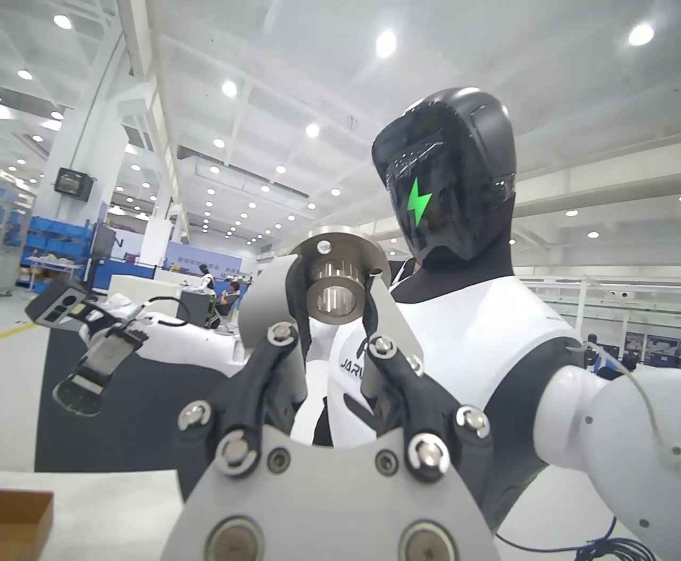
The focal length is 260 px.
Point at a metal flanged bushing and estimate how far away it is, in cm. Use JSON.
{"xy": [339, 257], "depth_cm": 13.4}
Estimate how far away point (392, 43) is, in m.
3.264
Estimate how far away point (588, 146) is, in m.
3.613
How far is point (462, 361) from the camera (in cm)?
23.7
